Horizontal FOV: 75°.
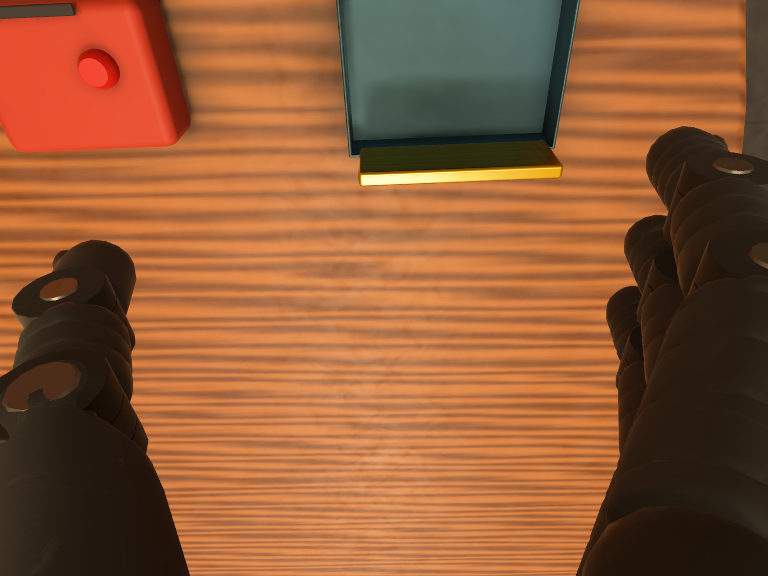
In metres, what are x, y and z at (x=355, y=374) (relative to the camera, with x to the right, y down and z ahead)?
(-0.037, 0.114, 0.656)

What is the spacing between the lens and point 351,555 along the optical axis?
0.95 m

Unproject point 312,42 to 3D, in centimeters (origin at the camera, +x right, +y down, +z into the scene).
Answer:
(-6.0, -20.5, 41.7)

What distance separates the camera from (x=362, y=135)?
461 mm

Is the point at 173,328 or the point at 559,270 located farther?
the point at 173,328

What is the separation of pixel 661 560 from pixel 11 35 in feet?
1.58

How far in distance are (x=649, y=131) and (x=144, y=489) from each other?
514 mm

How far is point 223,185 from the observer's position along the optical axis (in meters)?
0.49

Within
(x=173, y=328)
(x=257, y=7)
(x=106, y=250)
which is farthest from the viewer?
(x=173, y=328)

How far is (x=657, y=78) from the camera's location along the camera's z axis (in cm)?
43.8

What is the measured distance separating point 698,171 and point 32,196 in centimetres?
57.9

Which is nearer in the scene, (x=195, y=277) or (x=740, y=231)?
(x=740, y=231)

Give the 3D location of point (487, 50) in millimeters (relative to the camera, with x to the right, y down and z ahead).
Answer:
(87, -199, 418)

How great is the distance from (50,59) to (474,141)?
1.119 ft

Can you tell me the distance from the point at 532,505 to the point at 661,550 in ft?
3.01

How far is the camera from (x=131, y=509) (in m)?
0.07

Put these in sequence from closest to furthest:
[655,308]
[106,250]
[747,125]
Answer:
[655,308] → [106,250] → [747,125]

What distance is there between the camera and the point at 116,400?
0.09 metres

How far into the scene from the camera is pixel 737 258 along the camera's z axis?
7.0 centimetres

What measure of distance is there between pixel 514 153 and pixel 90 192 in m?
0.41

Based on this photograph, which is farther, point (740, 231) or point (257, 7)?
point (257, 7)

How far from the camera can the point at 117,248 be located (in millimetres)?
133

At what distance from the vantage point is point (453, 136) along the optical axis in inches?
18.18
